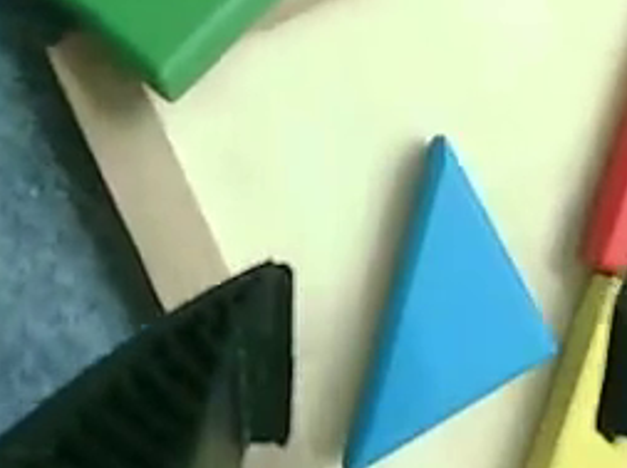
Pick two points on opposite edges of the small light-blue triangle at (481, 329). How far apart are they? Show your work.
Actual size ≈ 2.5 cm
Opposite edges: (386, 303), (553, 349)
Size in pixels = sqrt((553 - 386)^2 + (349 - 303)^2) = 173 px
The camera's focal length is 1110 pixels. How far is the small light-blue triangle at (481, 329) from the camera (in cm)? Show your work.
Distance = focal length * actual size / size in pixels = 1110 * 2.5 / 173 = 16.0 cm
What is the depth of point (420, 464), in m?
0.161
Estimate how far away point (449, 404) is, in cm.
15.6
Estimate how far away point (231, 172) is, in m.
0.157
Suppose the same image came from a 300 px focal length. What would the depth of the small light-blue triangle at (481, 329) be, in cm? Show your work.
Distance = focal length * actual size / size in pixels = 300 * 2.5 / 173 = 4.3 cm
